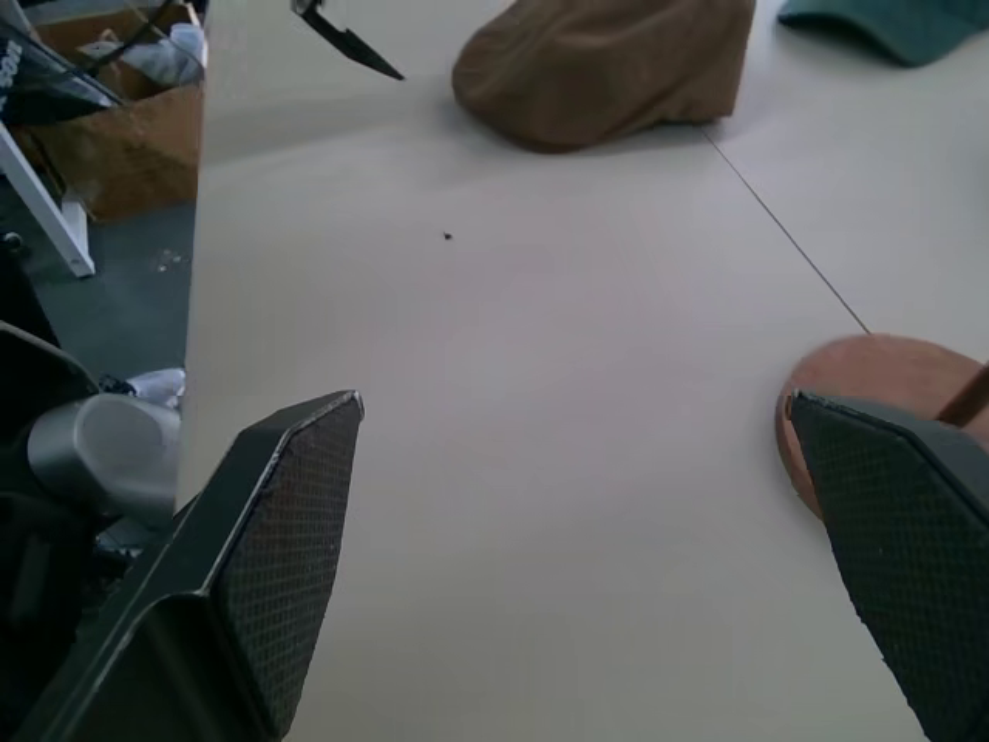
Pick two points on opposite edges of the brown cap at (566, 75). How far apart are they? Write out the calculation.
True size: about 21.8 cm
Edge pixels: (453, 75), (739, 75)
Size in the image = 739 - 453 = 286 px
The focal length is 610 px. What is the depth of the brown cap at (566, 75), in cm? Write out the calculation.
Depth = focal length * true size / size in the image = 610 * 21.8 / 286 = 46.5 cm
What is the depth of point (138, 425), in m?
0.447
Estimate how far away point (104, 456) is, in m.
0.419
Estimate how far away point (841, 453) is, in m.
0.087
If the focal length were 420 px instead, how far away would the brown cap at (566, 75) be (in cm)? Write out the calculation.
Depth = focal length * true size / size in the image = 420 * 21.8 / 286 = 32.0 cm
